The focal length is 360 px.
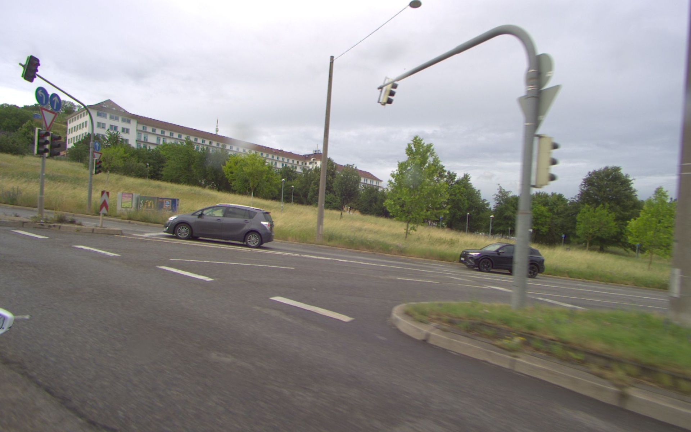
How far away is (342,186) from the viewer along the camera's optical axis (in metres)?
41.6

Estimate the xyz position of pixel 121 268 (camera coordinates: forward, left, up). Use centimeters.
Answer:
(689, 438, -80)

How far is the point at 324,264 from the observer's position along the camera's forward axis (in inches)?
457

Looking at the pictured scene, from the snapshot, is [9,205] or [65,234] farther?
[9,205]

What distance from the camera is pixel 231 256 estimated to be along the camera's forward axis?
10744mm

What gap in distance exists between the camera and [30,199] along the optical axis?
19.5 metres

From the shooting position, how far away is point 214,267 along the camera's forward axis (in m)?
8.34

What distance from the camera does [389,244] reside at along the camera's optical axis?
860 inches

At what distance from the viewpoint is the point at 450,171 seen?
64.9 metres

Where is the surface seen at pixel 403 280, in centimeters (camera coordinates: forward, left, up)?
(1014, -162, -152)

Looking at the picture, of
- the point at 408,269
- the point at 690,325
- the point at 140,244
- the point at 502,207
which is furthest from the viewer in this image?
the point at 502,207

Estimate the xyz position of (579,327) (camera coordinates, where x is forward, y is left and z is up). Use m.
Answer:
(5.07, -3.32, -1.40)

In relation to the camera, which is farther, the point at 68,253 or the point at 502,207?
the point at 502,207

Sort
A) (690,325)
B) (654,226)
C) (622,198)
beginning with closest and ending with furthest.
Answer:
(690,325), (654,226), (622,198)

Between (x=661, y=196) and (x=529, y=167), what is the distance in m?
32.1

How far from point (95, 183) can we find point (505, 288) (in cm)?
4268

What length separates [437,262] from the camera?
21110 millimetres

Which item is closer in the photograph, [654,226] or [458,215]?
[654,226]

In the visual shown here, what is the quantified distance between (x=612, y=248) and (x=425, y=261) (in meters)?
67.0

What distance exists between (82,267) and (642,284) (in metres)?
30.0

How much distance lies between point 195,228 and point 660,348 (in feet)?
46.3

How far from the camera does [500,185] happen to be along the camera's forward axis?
72775mm

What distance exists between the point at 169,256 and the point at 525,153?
8.49 meters
